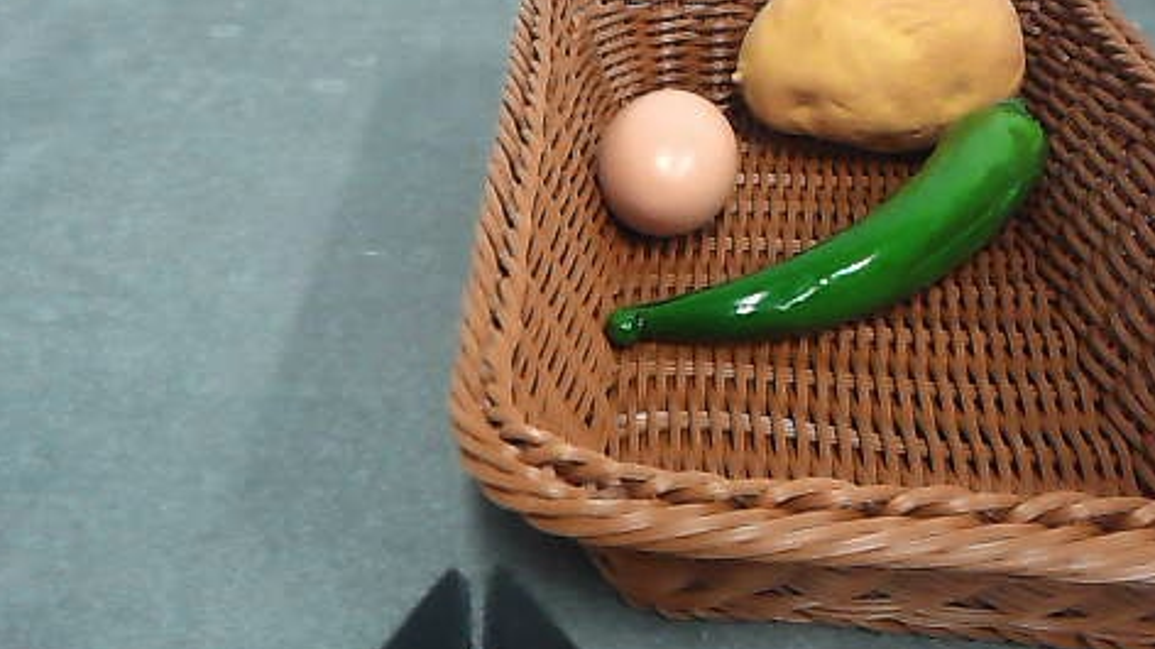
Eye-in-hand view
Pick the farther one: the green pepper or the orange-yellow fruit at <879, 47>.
orange-yellow fruit
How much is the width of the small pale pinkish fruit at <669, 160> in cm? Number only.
4.2
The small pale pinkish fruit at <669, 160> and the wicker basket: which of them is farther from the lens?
small pale pinkish fruit
